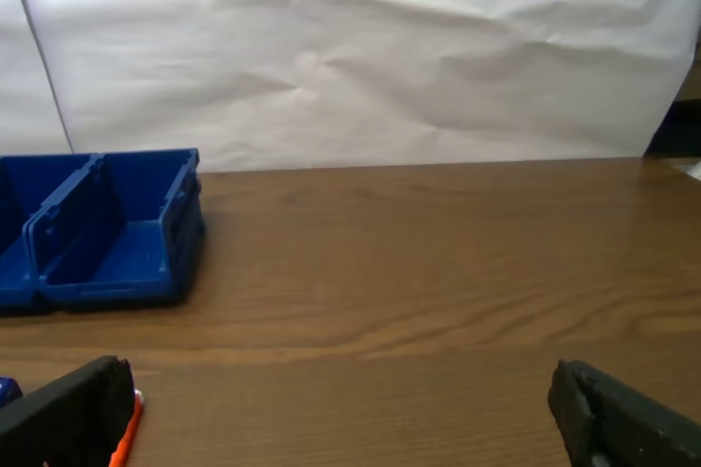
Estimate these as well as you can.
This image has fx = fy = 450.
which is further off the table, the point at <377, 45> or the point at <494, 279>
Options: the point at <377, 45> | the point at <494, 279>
the point at <377, 45>
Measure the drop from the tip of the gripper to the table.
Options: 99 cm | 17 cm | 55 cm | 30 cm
17 cm
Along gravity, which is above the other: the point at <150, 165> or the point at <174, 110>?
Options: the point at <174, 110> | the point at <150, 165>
the point at <174, 110>
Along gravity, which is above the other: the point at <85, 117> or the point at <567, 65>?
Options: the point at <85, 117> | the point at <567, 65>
the point at <567, 65>
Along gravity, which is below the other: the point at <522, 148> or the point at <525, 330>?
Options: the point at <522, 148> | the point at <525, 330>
the point at <525, 330>
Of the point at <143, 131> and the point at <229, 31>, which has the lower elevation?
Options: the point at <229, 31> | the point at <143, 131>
the point at <143, 131>
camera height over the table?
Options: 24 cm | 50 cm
24 cm
